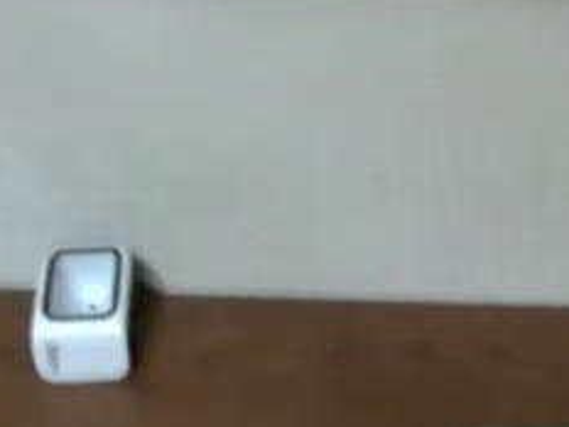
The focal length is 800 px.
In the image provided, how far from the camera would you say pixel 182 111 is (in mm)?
769

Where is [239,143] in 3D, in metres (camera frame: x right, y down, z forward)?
(-0.042, -0.067, 0.784)

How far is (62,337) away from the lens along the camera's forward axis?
0.762 m

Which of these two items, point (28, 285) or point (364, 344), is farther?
point (28, 285)

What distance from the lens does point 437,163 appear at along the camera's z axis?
0.776m

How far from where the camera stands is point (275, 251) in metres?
0.855

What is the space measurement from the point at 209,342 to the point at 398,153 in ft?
0.907

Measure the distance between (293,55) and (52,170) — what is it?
0.275 meters

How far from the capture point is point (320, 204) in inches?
32.12

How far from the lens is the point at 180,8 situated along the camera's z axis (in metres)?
0.711

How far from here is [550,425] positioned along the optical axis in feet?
2.369

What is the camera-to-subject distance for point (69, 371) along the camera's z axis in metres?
0.783

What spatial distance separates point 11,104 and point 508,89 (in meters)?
0.467

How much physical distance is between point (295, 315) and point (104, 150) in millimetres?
261

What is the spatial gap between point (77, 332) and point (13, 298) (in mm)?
177

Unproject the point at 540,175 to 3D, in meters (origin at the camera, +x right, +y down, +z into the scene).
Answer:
(0.255, -0.038, 0.773)

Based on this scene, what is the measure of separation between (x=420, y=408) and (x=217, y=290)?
27.1 cm

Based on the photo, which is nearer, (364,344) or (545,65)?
(545,65)

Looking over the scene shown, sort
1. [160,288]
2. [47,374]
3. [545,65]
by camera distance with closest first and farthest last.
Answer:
[545,65] < [47,374] < [160,288]

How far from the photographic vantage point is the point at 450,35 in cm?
70.1

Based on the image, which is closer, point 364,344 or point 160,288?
point 364,344

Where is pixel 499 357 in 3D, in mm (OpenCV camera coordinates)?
(223, 149, 801)

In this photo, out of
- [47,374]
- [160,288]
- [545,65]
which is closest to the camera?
[545,65]
